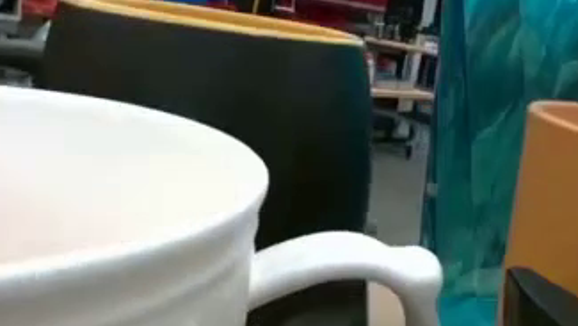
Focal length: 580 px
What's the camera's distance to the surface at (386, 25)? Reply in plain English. In this image, the depth of the surface at (386, 25) is roughly 459.4 centimeters.
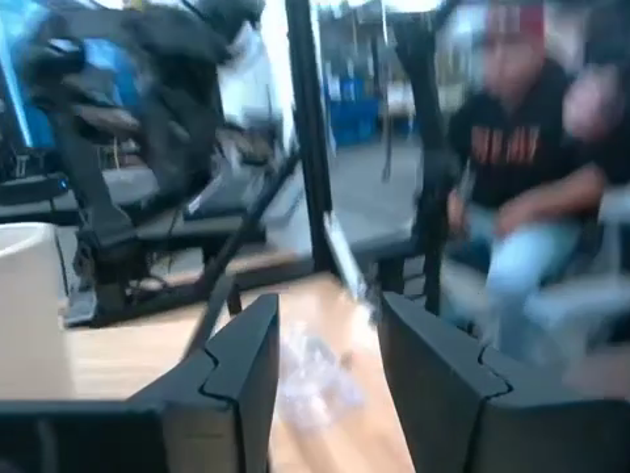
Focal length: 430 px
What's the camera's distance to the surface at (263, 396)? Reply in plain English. In this image, the depth of the surface at (263, 396) is roughly 7.7 centimeters.
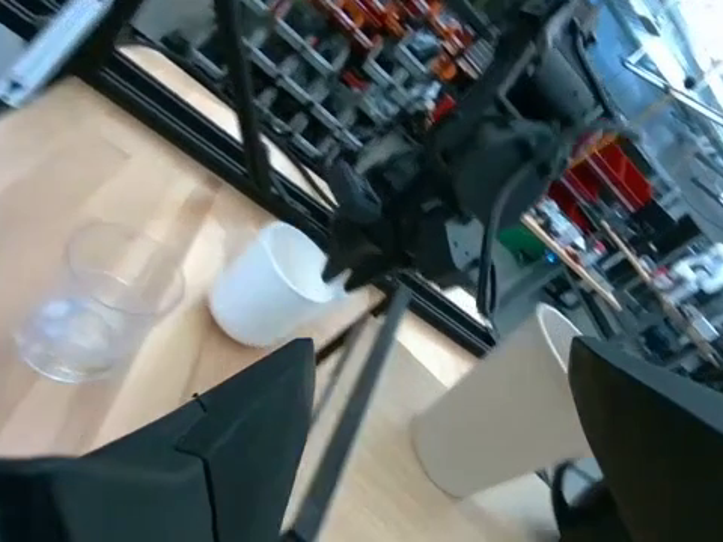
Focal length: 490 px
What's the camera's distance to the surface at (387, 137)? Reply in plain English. In this image, the depth of the surface at (387, 137) is roughly 217.3 centimeters.
